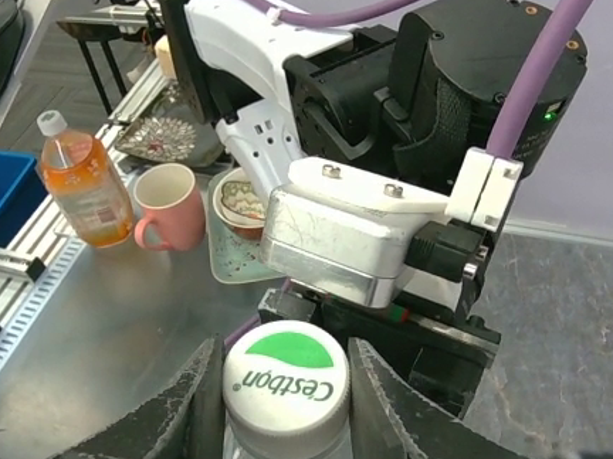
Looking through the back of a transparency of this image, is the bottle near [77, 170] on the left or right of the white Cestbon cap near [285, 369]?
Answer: Right.
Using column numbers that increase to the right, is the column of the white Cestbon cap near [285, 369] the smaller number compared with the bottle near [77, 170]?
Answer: No.
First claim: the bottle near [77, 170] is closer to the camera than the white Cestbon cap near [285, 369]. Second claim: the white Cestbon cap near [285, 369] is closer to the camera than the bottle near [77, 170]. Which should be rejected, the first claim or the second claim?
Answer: The first claim.
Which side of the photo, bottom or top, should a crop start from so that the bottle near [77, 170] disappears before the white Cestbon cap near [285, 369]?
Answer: Top.
